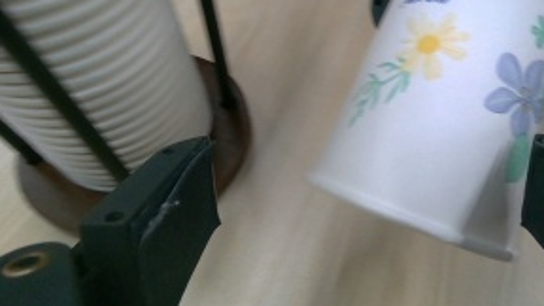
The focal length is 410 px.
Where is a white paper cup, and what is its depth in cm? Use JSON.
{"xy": [424, 161], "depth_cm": 9.7}
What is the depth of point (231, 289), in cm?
16.8
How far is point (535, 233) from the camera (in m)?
0.096
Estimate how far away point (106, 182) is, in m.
0.170
